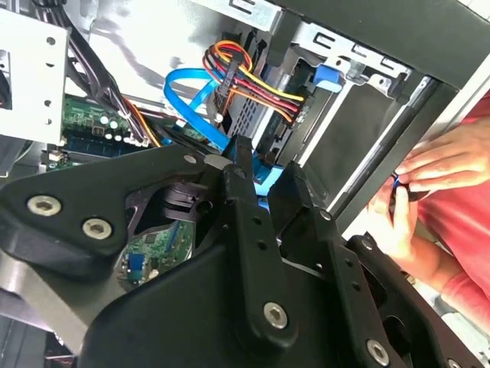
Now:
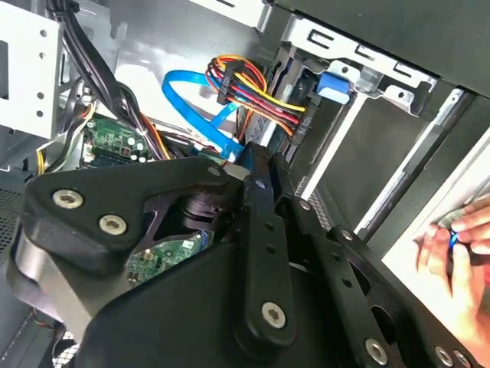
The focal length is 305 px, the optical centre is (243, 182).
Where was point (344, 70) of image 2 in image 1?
[337, 63]
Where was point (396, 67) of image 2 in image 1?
[382, 62]
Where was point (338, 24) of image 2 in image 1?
[341, 29]
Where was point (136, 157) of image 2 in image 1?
[111, 136]
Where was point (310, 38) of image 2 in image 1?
[315, 40]
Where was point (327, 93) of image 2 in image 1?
[324, 84]
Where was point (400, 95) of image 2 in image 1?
[381, 82]
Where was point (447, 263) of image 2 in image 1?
[392, 202]
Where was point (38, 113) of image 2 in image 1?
[46, 120]
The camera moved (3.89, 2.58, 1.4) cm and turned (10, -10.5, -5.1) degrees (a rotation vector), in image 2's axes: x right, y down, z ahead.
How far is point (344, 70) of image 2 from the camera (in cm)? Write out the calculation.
Same point in image 1: (337, 63)
Lens distortion: small
With the camera's turn undone = (337, 63) rotated by (-10, 10.5, 5.1) degrees = (404, 126)
Shift in x = 404 − 344 = 60 px
Pixels from centre = 404 − 243 = 161 px
Depth = (focal length × move right − pixels from centre × move ahead) ÷ shift = (305 × 3.89 − 161 × 1.4) ÷ 60 = (1186.45 − 225.4) ÷ 60 = 961.05 ÷ 60 = 16.0 cm
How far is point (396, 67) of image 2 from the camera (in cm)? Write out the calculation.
Same point in image 1: (382, 62)
Lens distortion: small
With the camera's turn undone = (382, 62) rotated by (-10, 10.5, 5.1) degrees = (456, 126)
Shift in x = 456 − 396 = 60 px
Pixels from centre = 456 − 243 = 213 px
Depth = (focal length × move right − pixels from centre × move ahead) ÷ shift = (305 × 3.89 − 213 × 1.4) ÷ 60 = (1186.45 − 298.2) ÷ 60 = 888.25 ÷ 60 = 14.8 cm
